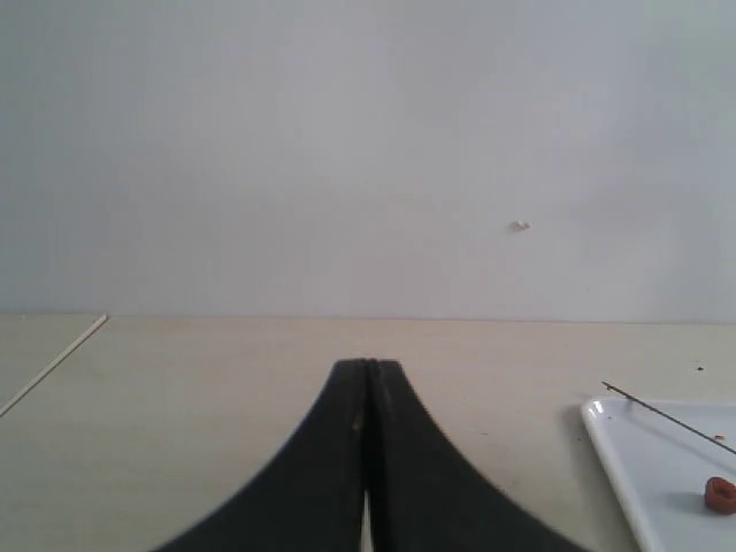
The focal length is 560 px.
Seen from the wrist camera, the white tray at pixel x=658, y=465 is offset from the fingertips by 0.230 m to the right.
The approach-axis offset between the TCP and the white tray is 0.265 m.
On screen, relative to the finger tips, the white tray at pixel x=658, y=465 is lower.
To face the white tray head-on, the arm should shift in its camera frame down.
